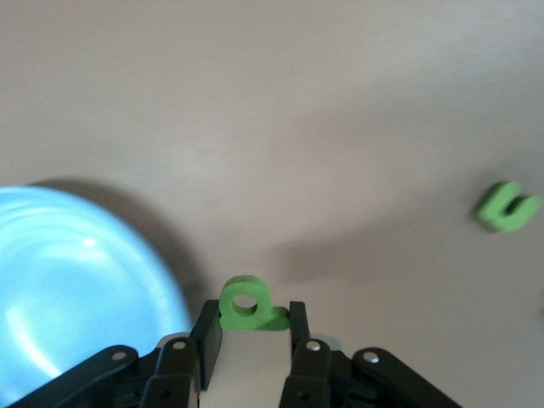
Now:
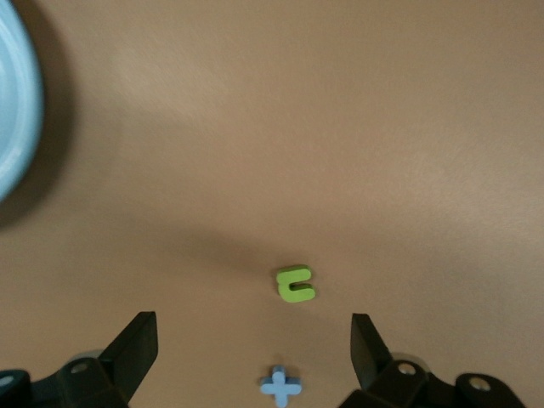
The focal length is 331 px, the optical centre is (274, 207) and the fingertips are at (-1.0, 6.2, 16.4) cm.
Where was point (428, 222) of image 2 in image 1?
out of view
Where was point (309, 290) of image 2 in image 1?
[530, 199]
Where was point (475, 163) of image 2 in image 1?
out of view
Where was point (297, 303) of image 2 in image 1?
[528, 222]
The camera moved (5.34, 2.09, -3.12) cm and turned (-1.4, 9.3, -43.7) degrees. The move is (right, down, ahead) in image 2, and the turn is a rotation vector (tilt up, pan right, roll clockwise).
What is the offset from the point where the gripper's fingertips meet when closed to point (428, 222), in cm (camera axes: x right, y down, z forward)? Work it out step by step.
In image 1: out of view, so can't triangulate
Depth by eye ≈ 22.7 cm
Right of the camera = (x - centre x) × depth / focal length = (428 - 274) × 22.7 / 331 = 10.6 cm
Down from the camera = (y - centre y) × depth / focal length = (222 - 207) × 22.7 / 331 = 1.0 cm
Offset = (right, down, depth) - fingertips = (10.6, 1.0, 22.7) - (-1.0, 6.2, 16.4) = (11.6, -5.2, 6.3) cm
Between the fingers? no
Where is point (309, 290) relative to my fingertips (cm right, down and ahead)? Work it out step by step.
In image 1: (530, 199)
Lens distortion: small
With the camera's turn undone = (530, 199) rotated by (1.4, -9.3, 43.7) degrees = (402, 336)
Disparity in x = 402 - 309 = 93 px
Pixels from centre = 402 - 274 = 128 px
Depth = (focal length × move right - pixels from centre × move ahead) / disparity = (331 × 5.34 - 128 × (-3.12)) / 93 = (1767.54 - (-399.36)) / 93 = 2166.9 / 93 = 23.3 cm
Right of the camera = (x - centre x) × depth / focal length = (309 - 274) × 23.3 / 331 = 2.5 cm
Down from the camera = (y - centre y) × depth / focal length = (290 - 207) × 23.3 / 331 = 5.8 cm
Offset = (right, down, depth) - fingertips = (2.5, 5.8, 23.3) - (-1.0, 6.2, 16.4) = (3.5, -0.4, 6.9) cm
Between the fingers? no
